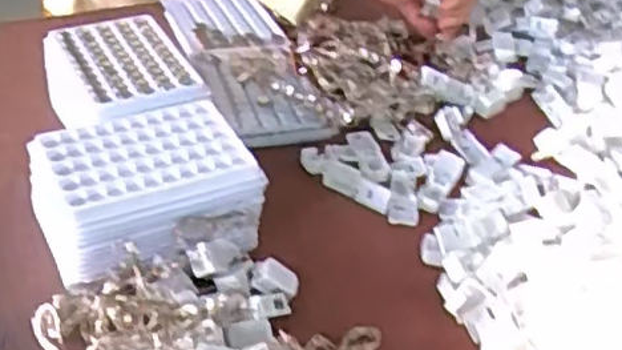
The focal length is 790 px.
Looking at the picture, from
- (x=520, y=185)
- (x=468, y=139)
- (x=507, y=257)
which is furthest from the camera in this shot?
(x=468, y=139)

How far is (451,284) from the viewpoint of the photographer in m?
0.504

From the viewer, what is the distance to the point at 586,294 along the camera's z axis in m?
0.450

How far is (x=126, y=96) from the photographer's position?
57.2cm

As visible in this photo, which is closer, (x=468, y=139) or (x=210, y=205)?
(x=210, y=205)

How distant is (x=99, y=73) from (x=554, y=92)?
15.75 inches

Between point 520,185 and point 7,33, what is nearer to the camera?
point 520,185

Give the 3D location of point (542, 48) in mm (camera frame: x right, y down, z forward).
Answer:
(228, -124, 779)

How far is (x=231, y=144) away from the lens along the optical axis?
1.731 ft

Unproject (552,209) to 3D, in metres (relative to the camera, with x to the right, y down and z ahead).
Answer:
(0.164, 0.024, 0.540)

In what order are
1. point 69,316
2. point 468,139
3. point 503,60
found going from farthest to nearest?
1. point 503,60
2. point 468,139
3. point 69,316

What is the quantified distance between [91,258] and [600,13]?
576mm

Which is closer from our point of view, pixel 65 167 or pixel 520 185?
pixel 65 167

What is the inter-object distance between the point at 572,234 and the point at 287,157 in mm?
218

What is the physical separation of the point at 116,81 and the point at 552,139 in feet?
1.142

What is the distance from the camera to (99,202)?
46.7 cm

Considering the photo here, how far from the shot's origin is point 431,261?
21.25 inches

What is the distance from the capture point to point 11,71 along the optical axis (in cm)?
67.3

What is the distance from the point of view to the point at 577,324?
435 mm

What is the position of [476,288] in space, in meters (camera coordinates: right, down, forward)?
(0.104, 0.071, 0.498)

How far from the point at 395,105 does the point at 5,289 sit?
13.24 inches

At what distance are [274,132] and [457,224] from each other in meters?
0.163

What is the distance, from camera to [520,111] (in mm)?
698
